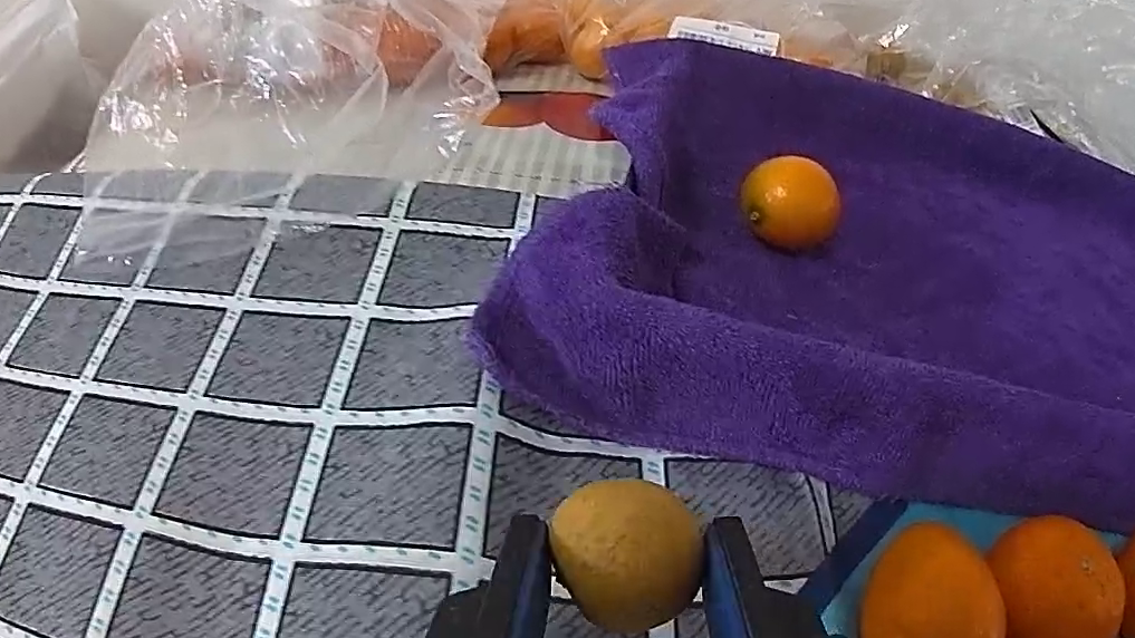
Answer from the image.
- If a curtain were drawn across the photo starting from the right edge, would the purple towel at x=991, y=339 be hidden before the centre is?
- Yes.
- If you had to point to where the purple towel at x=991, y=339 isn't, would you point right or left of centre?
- Left.
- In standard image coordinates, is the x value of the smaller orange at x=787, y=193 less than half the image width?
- No.
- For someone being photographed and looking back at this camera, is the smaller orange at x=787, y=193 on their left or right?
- Left.
